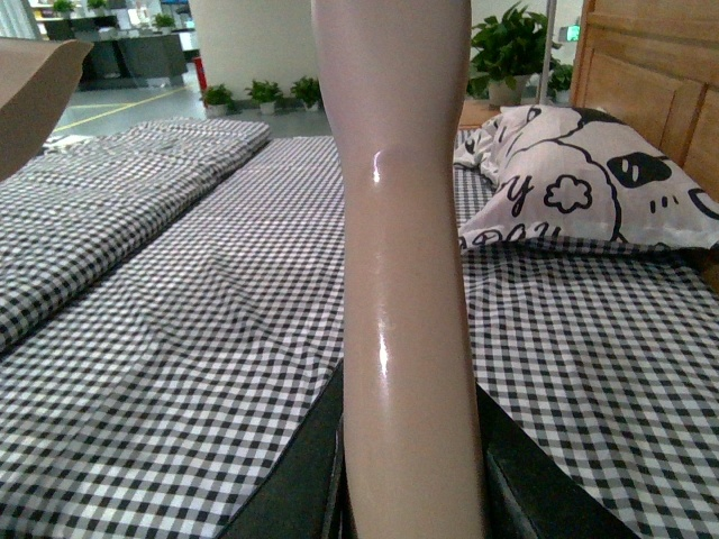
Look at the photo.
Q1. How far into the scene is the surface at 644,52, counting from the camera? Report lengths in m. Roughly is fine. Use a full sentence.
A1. The distance between the lens and the surface at 644,52 is 0.92 meters.

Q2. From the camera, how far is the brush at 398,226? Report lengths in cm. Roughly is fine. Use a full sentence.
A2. Looking through the camera, the brush at 398,226 is about 9 centimeters away.

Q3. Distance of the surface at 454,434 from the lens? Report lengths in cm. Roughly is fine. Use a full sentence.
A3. The distance from the camera to the surface at 454,434 is 7 centimeters.

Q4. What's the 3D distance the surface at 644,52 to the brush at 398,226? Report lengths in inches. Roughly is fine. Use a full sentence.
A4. Between the surface at 644,52 and the brush at 398,226, the distance is 44 inches.

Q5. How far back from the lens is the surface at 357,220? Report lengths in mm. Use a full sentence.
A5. Measured from the camera, the surface at 357,220 is 92 millimeters away.

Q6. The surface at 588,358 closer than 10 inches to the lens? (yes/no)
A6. No

